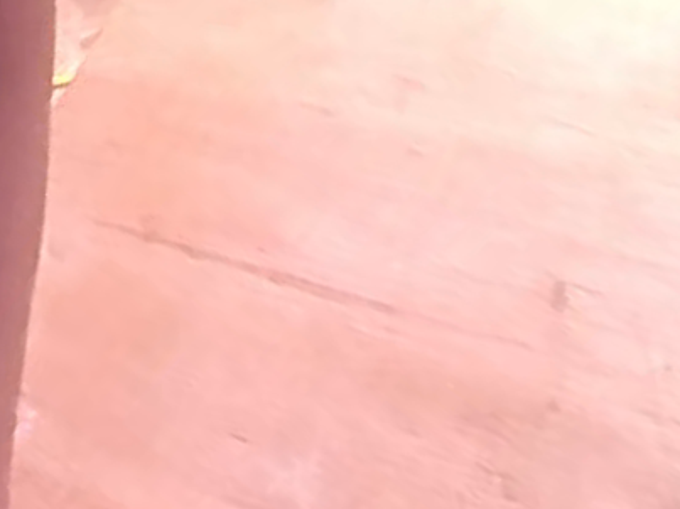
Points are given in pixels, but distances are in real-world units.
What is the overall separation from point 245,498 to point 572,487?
14.5 cm

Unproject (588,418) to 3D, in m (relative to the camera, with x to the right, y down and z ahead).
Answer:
(0.112, 0.077, 0.556)

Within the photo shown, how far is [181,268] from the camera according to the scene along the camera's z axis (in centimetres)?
57.1

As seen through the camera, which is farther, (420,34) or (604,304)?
(420,34)

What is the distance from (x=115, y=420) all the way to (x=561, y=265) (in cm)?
24.9

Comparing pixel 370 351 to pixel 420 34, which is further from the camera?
pixel 420 34

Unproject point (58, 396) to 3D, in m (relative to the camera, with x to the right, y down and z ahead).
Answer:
(-0.125, 0.063, 0.503)

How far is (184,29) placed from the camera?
27.23 inches

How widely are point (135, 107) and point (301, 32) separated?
4.56 inches

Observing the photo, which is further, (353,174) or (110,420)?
(353,174)

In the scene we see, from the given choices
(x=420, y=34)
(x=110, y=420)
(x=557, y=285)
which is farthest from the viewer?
(x=420, y=34)

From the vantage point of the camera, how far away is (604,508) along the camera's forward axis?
523 mm

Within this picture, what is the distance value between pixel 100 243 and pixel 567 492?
24.8cm

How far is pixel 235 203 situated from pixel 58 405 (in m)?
0.16

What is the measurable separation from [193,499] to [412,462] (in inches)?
3.92

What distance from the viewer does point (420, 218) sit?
62.7 cm

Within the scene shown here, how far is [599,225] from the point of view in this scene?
2.110ft

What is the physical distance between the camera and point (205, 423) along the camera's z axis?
0.51 meters

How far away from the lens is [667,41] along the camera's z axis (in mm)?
772

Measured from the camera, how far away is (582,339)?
590mm

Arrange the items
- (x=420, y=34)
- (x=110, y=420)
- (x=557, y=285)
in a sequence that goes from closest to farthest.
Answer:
(x=110, y=420)
(x=557, y=285)
(x=420, y=34)

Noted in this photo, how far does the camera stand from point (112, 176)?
0.60 meters

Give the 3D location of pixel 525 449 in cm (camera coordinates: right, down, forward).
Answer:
(8.2, 8.8, 53.5)
